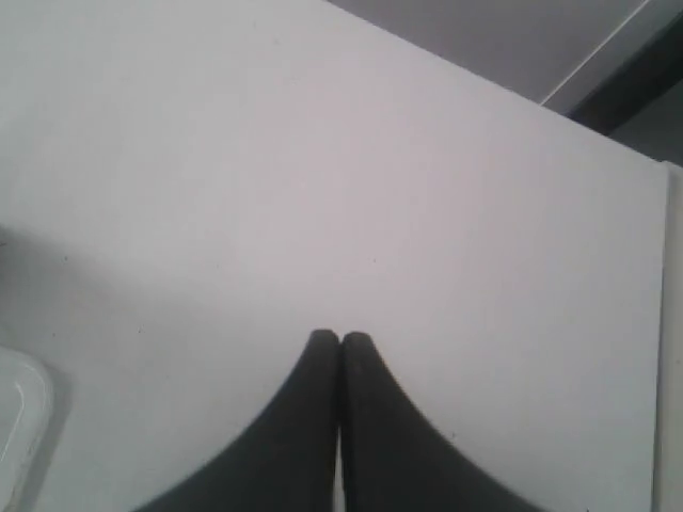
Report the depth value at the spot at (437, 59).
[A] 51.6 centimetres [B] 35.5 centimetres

A

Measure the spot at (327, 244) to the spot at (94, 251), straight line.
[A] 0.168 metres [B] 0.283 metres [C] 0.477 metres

A

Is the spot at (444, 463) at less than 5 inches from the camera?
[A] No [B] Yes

B

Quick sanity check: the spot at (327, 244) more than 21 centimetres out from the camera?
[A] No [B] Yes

B

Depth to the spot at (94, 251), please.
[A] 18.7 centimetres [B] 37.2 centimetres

B

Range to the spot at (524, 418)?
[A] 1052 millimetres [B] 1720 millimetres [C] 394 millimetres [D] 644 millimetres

C

